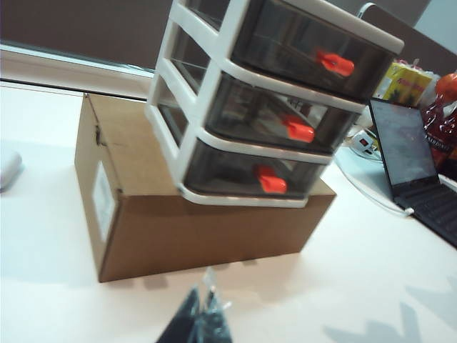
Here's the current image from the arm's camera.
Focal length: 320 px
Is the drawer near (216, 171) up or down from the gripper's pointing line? down
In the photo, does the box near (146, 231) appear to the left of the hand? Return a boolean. true
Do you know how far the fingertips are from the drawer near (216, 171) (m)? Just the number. 0.164
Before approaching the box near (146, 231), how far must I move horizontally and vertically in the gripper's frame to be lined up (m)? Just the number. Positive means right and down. [-0.060, 0.084]
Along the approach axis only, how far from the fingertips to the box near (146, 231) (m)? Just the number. 0.134
